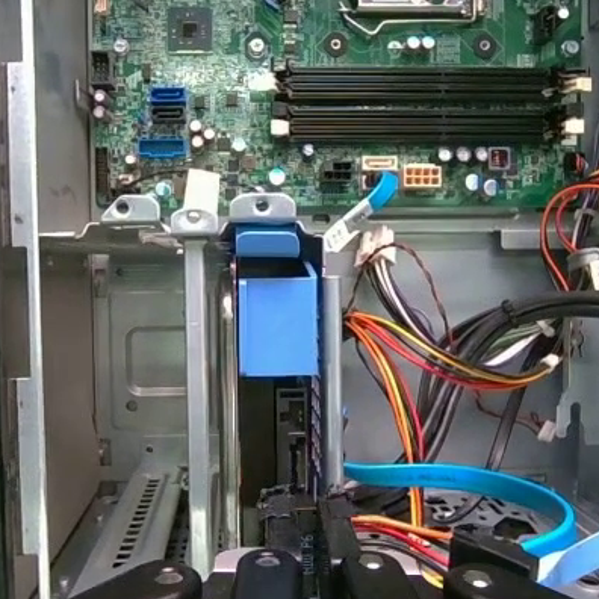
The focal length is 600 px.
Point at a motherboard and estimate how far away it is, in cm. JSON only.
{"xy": [300, 58], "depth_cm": 29.8}
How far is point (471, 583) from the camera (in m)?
0.105
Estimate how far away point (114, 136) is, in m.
0.295
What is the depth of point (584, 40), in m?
0.312
